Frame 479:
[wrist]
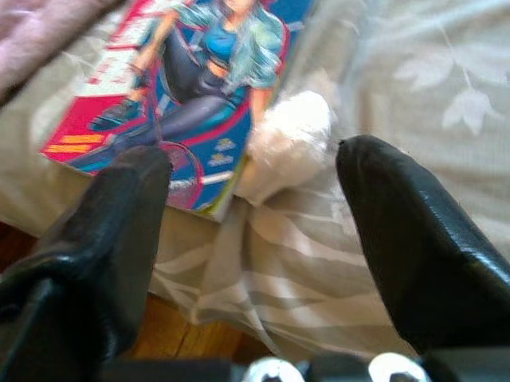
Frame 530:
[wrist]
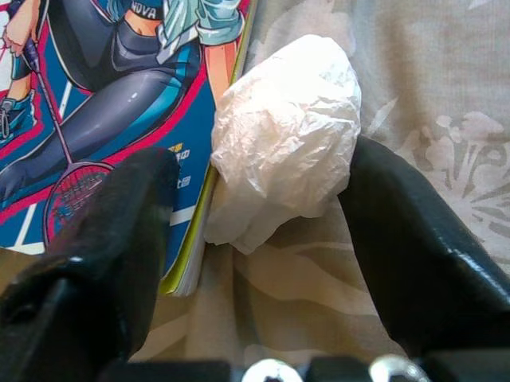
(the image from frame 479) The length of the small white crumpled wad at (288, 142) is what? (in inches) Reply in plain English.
A ruler laid along the small white crumpled wad at (288, 142) would read about 2.8 inches.

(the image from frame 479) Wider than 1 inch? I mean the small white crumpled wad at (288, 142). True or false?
True

